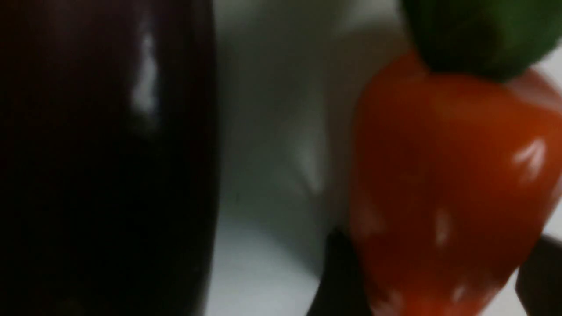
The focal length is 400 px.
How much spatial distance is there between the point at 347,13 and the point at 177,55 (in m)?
0.041

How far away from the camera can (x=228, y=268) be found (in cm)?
11.9

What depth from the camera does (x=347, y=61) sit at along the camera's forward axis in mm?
99

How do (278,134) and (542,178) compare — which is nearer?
(542,178)

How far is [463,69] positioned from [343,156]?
0.143ft

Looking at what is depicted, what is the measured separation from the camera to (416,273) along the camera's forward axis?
90 mm

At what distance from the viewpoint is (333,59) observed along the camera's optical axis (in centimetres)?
9.9

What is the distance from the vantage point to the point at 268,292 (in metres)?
0.126

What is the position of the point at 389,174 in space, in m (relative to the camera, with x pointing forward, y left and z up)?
(0.083, -0.022, -0.002)

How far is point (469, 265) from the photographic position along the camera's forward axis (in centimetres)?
8.3

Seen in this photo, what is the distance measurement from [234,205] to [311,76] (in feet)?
0.136

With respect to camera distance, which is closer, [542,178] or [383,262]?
[542,178]

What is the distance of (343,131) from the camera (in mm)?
108

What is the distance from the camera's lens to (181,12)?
0.081 meters

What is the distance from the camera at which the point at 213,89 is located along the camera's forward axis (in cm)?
9.3

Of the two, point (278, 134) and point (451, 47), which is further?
point (278, 134)

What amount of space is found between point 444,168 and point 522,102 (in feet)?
0.058

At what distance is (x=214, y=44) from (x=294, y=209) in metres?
0.051

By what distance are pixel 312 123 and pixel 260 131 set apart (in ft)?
0.047

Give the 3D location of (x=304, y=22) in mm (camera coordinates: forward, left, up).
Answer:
(94, -5, 33)

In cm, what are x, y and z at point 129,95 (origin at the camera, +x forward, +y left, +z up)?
(8.4, 3.2, 1.4)
